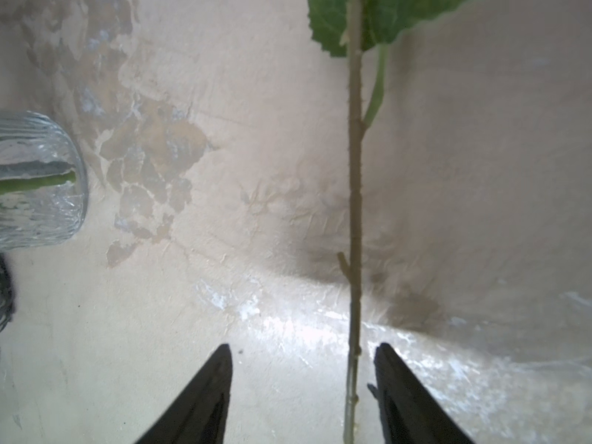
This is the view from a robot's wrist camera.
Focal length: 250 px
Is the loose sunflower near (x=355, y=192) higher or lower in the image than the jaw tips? higher
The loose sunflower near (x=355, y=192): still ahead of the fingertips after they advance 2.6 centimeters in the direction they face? yep
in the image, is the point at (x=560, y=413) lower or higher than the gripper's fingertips lower
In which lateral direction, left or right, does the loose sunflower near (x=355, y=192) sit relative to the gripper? right
